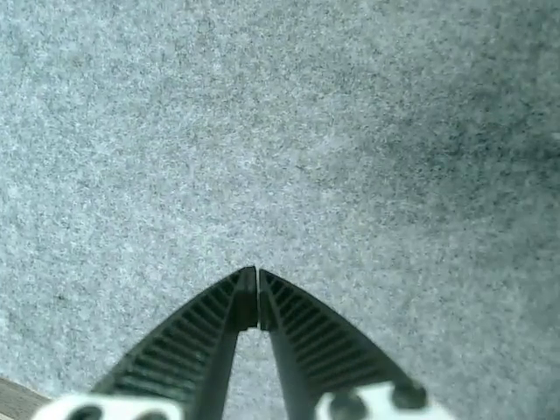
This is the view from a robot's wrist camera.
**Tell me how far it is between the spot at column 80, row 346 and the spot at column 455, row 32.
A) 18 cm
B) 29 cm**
B

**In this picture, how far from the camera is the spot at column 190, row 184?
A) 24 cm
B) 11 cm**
A

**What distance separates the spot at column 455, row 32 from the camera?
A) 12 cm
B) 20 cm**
B

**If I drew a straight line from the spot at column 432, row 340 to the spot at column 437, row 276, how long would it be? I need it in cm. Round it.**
4 cm

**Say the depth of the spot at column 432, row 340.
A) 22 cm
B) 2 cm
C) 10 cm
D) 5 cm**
A

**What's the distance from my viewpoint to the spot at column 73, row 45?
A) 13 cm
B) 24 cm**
B

